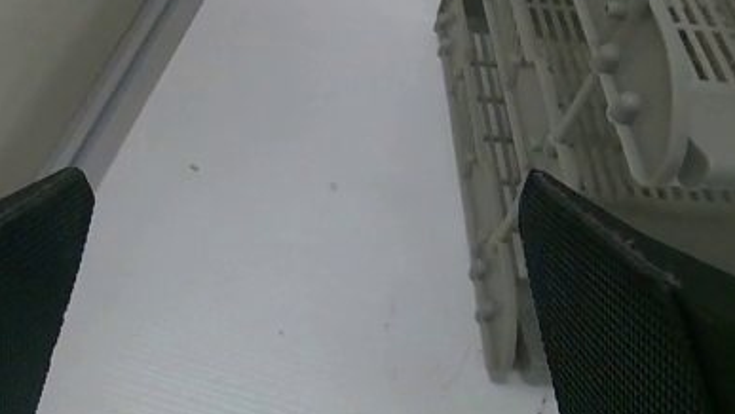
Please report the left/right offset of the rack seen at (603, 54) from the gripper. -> right: 5.0 inches
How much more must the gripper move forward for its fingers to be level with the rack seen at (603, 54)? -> 5.7 inches
